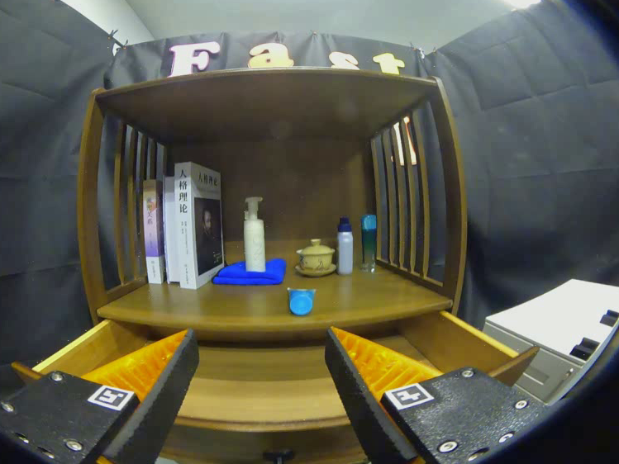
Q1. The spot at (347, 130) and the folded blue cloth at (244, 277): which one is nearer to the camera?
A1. folded blue cloth at (244, 277)

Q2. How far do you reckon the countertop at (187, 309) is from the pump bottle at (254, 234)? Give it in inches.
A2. 9.8

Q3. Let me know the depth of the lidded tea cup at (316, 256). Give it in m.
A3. 0.559

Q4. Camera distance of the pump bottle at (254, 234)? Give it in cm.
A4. 56.5

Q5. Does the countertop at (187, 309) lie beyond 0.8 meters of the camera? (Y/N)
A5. N.

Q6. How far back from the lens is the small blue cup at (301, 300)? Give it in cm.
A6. 36.0

